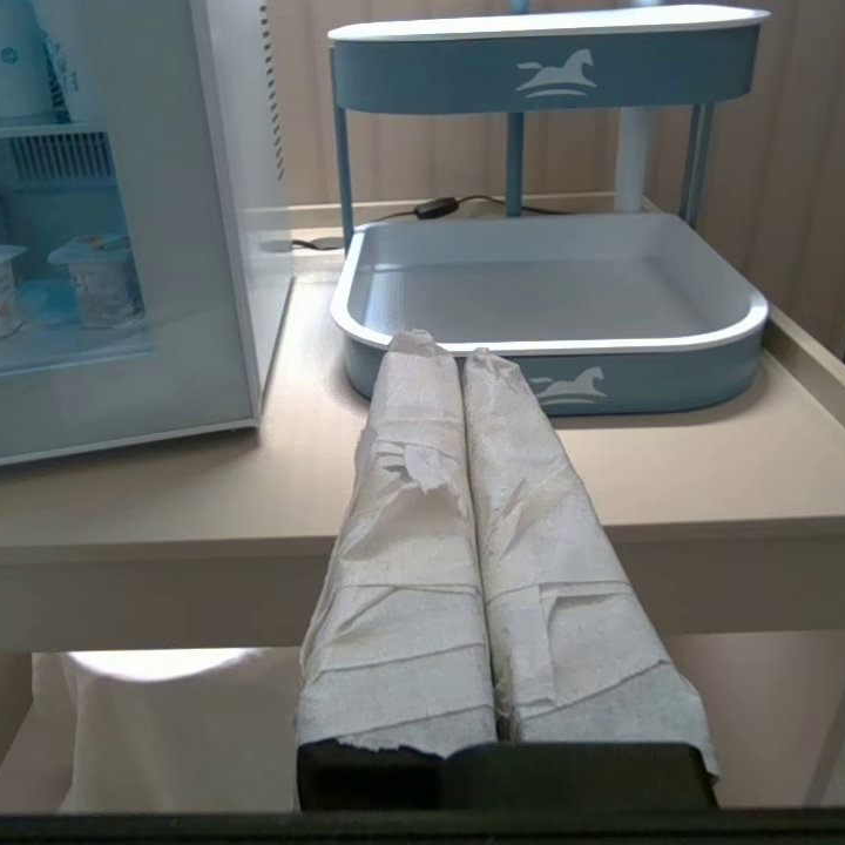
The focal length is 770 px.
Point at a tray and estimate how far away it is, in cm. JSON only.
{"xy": [600, 297], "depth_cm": 75.2}
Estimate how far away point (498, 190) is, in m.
1.03
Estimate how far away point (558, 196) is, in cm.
98.4
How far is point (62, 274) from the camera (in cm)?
61.5
